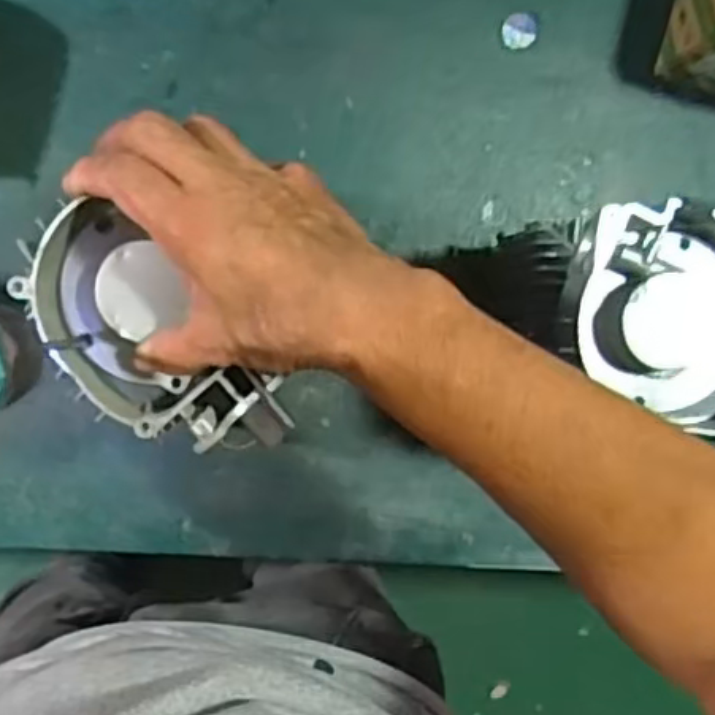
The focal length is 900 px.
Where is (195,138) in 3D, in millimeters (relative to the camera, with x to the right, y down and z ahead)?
(-78, -101, 438)

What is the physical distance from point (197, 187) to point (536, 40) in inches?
13.94

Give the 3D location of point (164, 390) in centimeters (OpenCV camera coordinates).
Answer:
(-10.6, 1.9, 48.5)

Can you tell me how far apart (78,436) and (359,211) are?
0.846 feet

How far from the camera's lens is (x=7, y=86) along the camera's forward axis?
2.214ft

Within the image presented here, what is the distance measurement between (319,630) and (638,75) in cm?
44.8

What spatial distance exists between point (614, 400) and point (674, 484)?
44 millimetres

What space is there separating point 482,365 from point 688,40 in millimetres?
371

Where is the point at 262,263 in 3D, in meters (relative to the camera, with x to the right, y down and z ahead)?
(-0.043, -0.040, 0.404)

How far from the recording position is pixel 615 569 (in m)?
0.354

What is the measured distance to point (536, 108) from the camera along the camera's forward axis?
0.682 metres

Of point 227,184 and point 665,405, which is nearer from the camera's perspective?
point 227,184

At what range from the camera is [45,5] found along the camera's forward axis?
25.11 inches

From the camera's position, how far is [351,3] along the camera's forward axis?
26.08 inches

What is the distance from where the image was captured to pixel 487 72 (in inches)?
26.54

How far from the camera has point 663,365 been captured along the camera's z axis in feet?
1.674

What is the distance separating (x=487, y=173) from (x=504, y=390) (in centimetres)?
33.4

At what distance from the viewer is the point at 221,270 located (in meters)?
0.408

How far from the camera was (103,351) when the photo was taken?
1.569 feet
